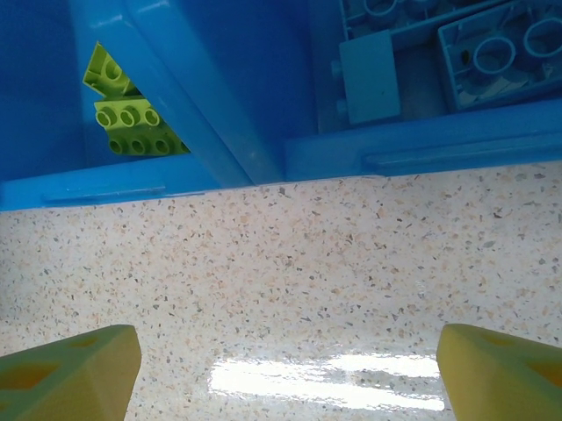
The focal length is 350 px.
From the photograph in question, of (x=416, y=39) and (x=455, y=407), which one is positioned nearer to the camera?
(x=455, y=407)

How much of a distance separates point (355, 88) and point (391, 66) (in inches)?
0.58

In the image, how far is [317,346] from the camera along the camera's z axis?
0.589ft

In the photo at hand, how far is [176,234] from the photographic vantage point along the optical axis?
0.672 ft

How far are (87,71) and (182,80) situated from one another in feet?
0.478

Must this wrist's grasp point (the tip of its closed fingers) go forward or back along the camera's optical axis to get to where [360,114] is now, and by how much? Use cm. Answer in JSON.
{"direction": "forward", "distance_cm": 3.7}

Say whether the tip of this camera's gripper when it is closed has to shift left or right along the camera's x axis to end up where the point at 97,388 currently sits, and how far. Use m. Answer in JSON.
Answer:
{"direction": "left", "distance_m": 0.041}

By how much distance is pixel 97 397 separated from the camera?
0.073m

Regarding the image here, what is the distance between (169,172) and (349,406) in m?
0.146

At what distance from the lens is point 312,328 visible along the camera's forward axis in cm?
18.0

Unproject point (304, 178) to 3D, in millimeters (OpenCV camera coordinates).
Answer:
(8, -12, 118)

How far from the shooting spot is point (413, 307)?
162mm

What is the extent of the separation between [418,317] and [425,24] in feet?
0.413

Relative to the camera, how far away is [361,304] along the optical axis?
17.1cm

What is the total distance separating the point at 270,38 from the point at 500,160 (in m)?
0.086

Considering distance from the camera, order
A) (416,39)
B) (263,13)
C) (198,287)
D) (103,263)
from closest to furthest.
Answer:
(263,13) < (416,39) < (198,287) < (103,263)

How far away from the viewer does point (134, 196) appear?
158 mm

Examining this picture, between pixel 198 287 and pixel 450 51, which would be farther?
pixel 198 287

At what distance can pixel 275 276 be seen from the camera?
185 mm

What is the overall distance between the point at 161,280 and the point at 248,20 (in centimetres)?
16.2

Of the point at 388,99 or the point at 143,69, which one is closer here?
the point at 143,69

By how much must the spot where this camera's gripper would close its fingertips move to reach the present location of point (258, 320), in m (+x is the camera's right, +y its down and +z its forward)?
(-0.015, 0.024, 0.097)

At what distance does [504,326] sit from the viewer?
150mm

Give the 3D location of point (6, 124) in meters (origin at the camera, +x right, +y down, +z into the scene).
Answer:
(-0.143, -0.047, 0.176)

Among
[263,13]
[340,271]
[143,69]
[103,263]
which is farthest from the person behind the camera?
[103,263]

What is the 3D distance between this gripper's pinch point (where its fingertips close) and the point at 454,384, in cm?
4.3

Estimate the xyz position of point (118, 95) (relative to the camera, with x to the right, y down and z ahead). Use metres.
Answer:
(-0.092, -0.067, 0.192)
